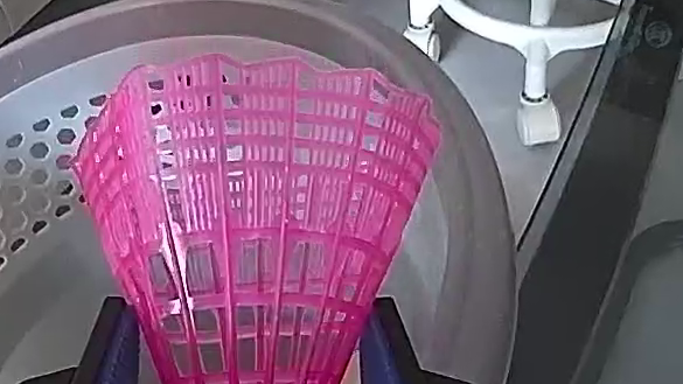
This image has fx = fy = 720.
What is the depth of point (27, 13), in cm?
56.1
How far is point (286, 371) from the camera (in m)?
0.104
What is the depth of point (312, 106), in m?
0.107
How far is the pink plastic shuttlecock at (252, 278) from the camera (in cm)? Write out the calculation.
Real size ≈ 4.5 cm
Edges: (93, 217), (364, 321)
Size in the image = √((364 - 93)² + (321 - 217)²) = 290 px
Depth = focal length × real size / size in the image = 720 × 4.5 / 290 = 11.2 cm
